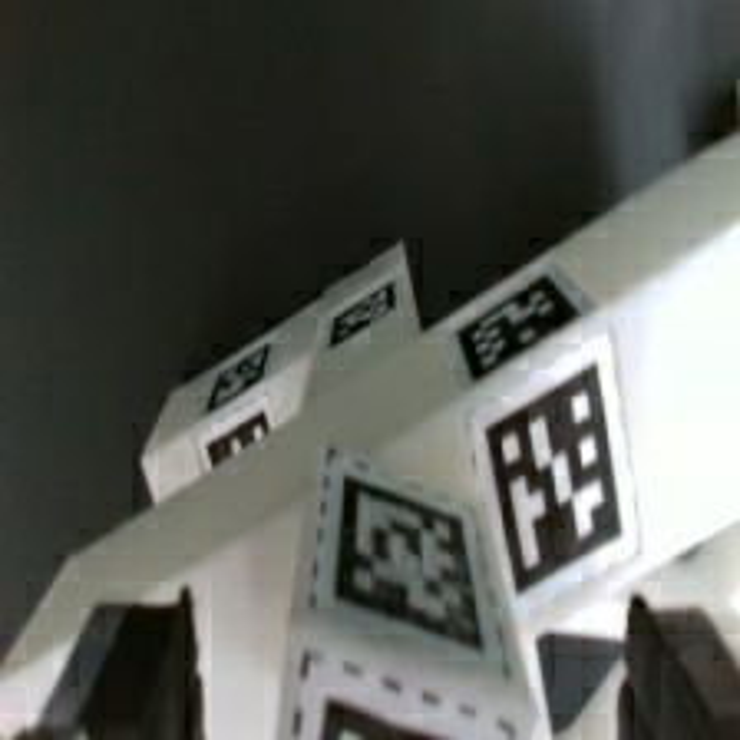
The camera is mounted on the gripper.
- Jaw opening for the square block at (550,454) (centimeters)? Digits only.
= 2.5
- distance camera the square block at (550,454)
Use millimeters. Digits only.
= 90
